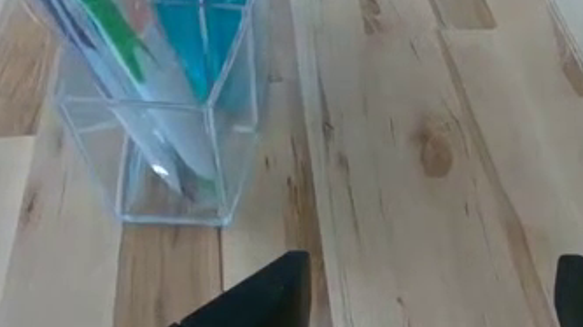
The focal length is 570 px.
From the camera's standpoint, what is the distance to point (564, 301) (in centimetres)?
9.5

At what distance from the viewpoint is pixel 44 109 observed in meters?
0.315

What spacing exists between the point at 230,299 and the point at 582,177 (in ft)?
0.849

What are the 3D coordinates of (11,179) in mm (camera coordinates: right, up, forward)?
(-128, -8, 287)

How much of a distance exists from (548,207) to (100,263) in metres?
0.213

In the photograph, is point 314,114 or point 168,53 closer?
point 168,53

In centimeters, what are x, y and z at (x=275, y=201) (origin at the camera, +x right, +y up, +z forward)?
(-0.7, -1.9, 27.8)

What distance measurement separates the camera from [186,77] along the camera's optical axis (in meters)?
0.249

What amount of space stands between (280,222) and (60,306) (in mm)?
97

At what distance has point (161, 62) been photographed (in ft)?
0.777

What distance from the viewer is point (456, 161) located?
291mm

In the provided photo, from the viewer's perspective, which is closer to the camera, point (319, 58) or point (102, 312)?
point (102, 312)

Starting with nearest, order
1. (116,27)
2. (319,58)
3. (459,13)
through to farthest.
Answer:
(116,27), (319,58), (459,13)

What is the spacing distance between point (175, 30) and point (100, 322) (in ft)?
0.410

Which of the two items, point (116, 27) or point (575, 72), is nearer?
point (116, 27)

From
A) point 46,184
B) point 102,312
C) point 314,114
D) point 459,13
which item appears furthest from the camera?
point 459,13

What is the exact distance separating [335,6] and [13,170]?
0.678 ft

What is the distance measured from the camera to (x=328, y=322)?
23.8 cm

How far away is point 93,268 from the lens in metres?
0.257

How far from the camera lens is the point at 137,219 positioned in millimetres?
272

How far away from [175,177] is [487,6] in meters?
0.243

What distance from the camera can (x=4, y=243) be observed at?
266mm

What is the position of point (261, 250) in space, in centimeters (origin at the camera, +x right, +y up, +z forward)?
(-1.2, -4.0, 26.1)
